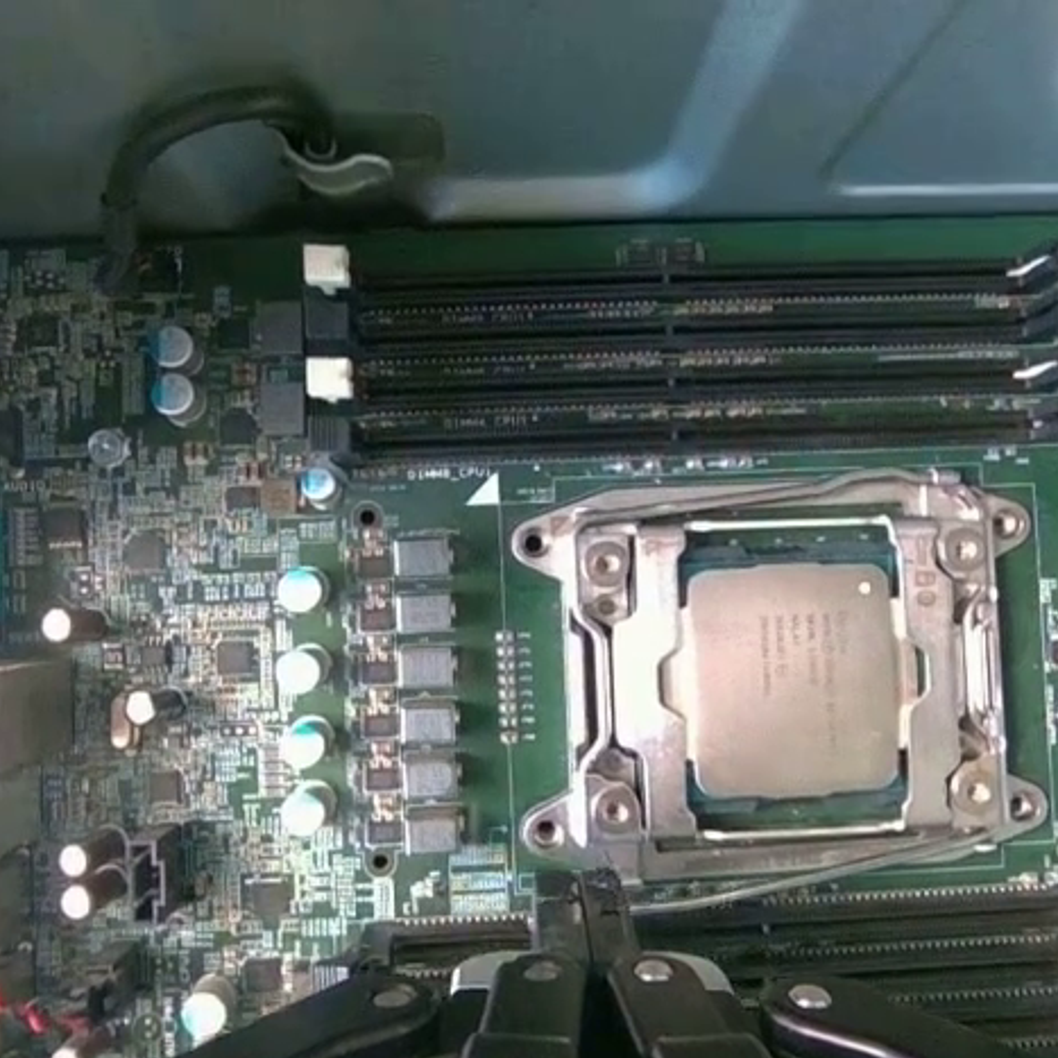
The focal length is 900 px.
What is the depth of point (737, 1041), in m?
0.087
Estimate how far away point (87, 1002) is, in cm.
15.1
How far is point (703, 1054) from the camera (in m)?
0.085
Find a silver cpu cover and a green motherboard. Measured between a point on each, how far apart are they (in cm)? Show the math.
Silver cpu cover: pixel (787, 701), depth ≈ 16.6 cm
Green motherboard: pixel (143, 510), depth ≈ 17.2 cm
Difference across the image ≈ 12.7 cm
Depth difference = 17.2 - 16.6 = 0.6 cm
Straight-line distance = √(difference across the image² + depth difference²) = √(12.7² + 0.6²) = 12.7 cm
